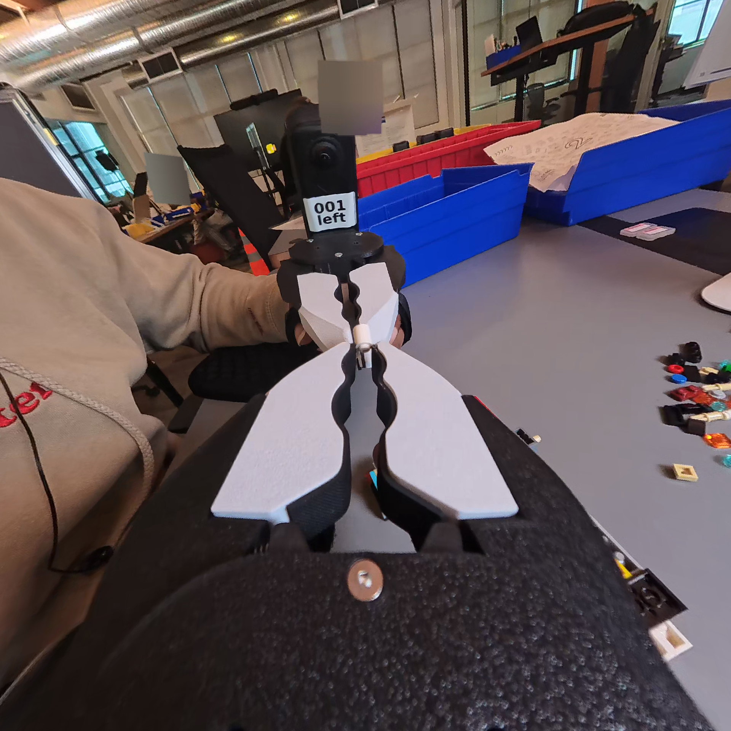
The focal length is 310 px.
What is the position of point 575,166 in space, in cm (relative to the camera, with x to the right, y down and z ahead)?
(32.2, -30.6, 47.1)

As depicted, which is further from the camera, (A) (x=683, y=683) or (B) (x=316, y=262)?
(B) (x=316, y=262)

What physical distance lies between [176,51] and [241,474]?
7229mm

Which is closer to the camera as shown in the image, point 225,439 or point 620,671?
point 620,671

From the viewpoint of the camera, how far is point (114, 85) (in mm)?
4965

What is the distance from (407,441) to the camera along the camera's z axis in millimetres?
80

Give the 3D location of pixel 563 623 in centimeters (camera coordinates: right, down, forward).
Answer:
(2.9, 3.8, 4.5)

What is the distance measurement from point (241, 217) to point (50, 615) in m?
1.007

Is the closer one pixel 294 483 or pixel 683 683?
pixel 294 483

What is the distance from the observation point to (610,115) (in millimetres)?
550

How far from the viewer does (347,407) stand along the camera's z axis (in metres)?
0.109

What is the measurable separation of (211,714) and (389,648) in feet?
0.075

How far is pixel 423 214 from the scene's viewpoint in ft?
1.323

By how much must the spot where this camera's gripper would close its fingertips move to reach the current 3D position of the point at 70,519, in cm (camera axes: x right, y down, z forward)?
(-19.1, 10.8, 5.4)

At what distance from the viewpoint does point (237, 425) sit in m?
0.085

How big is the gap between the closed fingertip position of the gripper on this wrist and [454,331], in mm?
220

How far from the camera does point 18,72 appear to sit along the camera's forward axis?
382.9 centimetres

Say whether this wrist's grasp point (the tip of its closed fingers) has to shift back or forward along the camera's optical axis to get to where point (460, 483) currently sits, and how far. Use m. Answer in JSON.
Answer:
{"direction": "back", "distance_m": 0.075}

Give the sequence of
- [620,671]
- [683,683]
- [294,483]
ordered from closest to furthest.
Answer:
[620,671] → [294,483] → [683,683]

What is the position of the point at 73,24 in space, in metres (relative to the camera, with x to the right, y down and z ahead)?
(-3.300, -3.856, 3.468)

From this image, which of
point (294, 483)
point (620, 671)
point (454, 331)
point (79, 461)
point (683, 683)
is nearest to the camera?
point (620, 671)

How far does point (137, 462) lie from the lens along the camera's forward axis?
264 mm

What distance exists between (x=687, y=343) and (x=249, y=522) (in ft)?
1.105

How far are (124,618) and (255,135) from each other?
9.973 feet

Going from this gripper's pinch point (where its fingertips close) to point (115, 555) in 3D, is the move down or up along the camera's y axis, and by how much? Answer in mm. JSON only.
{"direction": "down", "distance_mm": 43}

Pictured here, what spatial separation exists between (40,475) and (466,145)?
32.63 inches

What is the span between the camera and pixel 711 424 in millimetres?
192
